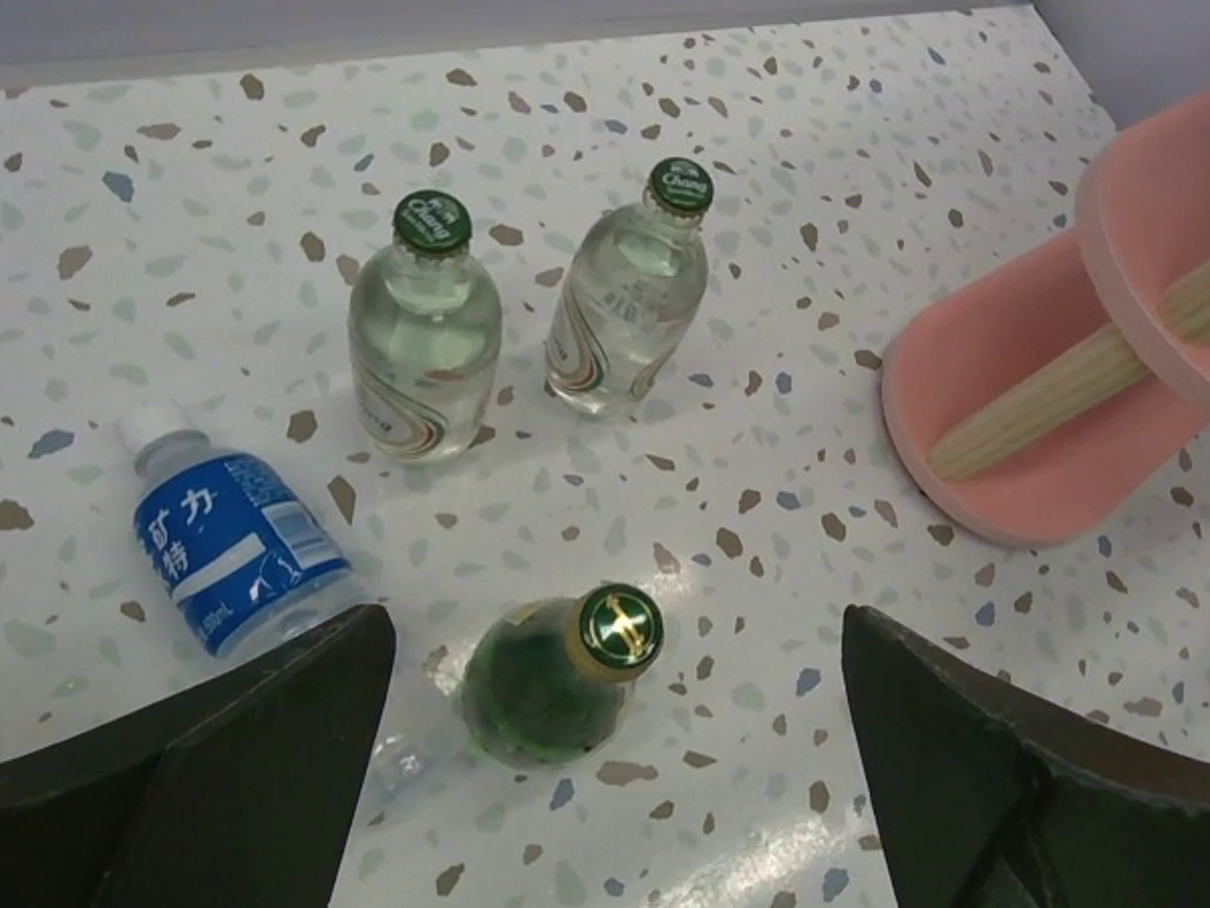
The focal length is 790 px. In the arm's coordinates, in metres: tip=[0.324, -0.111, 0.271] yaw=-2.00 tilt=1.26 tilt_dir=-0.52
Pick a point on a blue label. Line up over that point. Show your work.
Blue label: pixel (230, 542)
Where the gripper would land: (516, 718)
Gap right in the picture ≈ -0.116 m
Gap up in the picture ≈ 0.070 m
Picture right, in the arm's axes = (cos(yaw), sin(yaw)) = (cos(-2.00), sin(-2.00)) = (-0.416, -0.909)
Picture up, in the arm's axes = (-sin(yaw), cos(yaw)) = (0.909, -0.416)
Move = gap right * picture right + gap up * picture up = -0.116 * (-0.416, -0.909) + 0.070 * (0.909, -0.416) = (0.112, 0.076) m
New position = tip + move = (0.324, -0.111) + (0.112, 0.076) = (0.436, -0.035) m
Length of the move = sqrt(0.112^2 + 0.076^2) = 0.135 m
Lined up to begin with (within 0.02 m)? 0.135 >= 0.02, so no
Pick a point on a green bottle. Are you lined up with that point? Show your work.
Green bottle: pixel (548, 685)
Where the gripper would land: (516, 718)
Gap right in the picture ≈ 0.007 m
Gap up in the picture ≈ 0.008 m
Picture right, in the arm's axes = (cos(yaw), sin(yaw)) = (cos(-2.00), sin(-2.00)) = (-0.416, -0.909)
Picture up, in the arm's axes = (-sin(yaw), cos(yaw)) = (0.909, -0.416)
Move = gap right * picture right + gap up * picture up = 0.007 * (-0.416, -0.909) + 0.008 * (0.909, -0.416) = (0.004, -0.010) m
New position = tip + move = (0.324, -0.111) + (0.004, -0.010) = (0.328, -0.121) m
Length of the move = sqrt(0.004^2 + (-0.010)^2) = 0.011 m
Lined up (within 0.02 m)? 0.011 < 0.02, so yes
